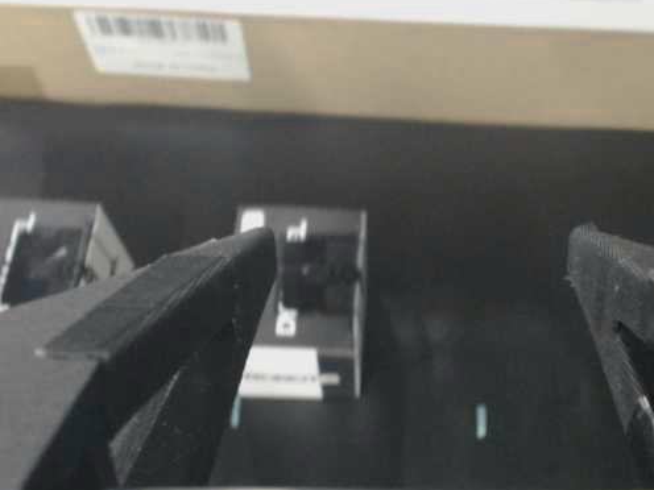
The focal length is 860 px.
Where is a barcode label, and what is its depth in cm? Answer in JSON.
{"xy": [139, 44], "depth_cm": 37.0}
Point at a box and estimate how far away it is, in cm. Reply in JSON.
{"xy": [306, 352], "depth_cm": 30.0}
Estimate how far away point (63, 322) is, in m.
0.098
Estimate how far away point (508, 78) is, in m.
0.386
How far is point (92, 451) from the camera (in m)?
0.085
